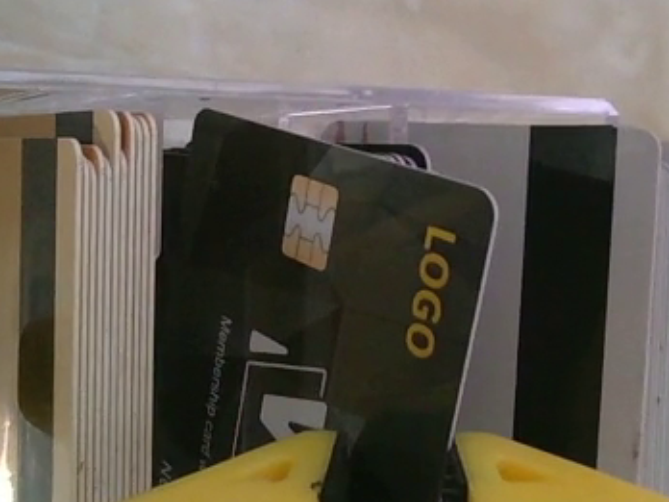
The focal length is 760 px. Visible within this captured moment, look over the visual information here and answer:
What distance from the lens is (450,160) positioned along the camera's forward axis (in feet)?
0.36

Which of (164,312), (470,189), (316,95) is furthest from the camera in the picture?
(316,95)

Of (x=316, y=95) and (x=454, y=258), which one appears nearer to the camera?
(x=454, y=258)

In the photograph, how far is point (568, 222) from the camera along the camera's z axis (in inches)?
4.12

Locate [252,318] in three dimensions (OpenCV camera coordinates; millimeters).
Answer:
(-10, 8, 96)

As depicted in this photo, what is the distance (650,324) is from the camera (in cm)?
10.0

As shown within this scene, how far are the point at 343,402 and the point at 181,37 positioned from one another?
9.0cm

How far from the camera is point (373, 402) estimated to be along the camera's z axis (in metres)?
0.09

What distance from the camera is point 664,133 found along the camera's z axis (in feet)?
0.63

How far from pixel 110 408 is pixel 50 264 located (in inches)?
0.77

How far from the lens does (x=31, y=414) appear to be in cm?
10.5

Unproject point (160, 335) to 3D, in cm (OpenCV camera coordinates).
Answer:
(-2.3, 1.1, 10.2)

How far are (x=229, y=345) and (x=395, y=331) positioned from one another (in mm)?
23

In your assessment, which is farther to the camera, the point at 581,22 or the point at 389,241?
the point at 581,22

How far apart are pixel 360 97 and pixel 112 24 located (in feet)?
0.17

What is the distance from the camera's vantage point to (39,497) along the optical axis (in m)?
0.10

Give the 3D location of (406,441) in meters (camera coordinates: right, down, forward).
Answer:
(0.008, 0.021, 0.087)

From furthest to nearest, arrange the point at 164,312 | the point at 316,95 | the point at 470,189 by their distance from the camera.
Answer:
the point at 316,95
the point at 164,312
the point at 470,189

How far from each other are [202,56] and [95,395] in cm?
7.8

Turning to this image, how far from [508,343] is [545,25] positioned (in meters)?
0.10

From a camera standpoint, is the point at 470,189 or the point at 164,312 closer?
the point at 470,189

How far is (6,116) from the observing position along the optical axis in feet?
0.46

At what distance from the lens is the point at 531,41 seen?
0.576ft
